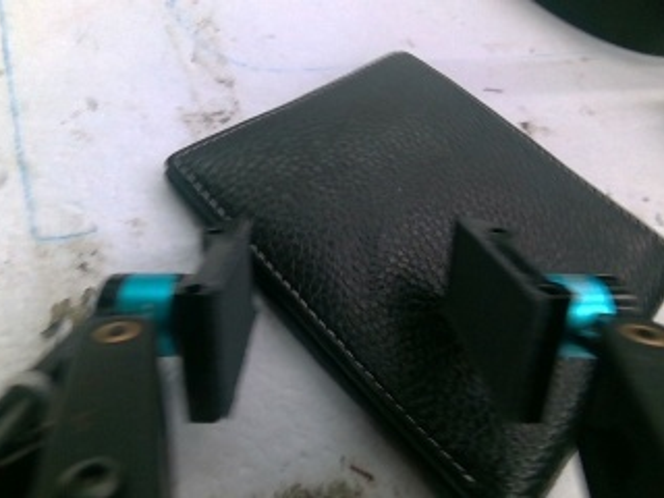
Q1. For this image, determine the depth of the wallet seen at column 422, row 239. Report lengths in mm.
A1. 112 mm

Q2. Is the distance from the camera to the surface at column 3, row 77 smaller than the distance from the camera to the surface at column 289, row 46?
A2. yep

Q3. What distance separates the surface at column 125, row 337 from the camera? Report lengths in mm.
A3. 63 mm

Q4. How far from the surface at column 125, row 337 is the wallet seen at column 422, row 239? Report lengths in mm.
A4. 72 mm

Q5. what is distance between the surface at column 289, row 46 and the surface at column 3, row 77
Report lengths in mm.
A5. 93 mm

Q6. How far away from the viewer does the surface at column 370, row 401 sit? Report lengths in mm.
A6. 97 mm

Q7. What's the distance to the surface at column 378, row 405 from the camera position? Report lengths in mm.
A7. 95 mm

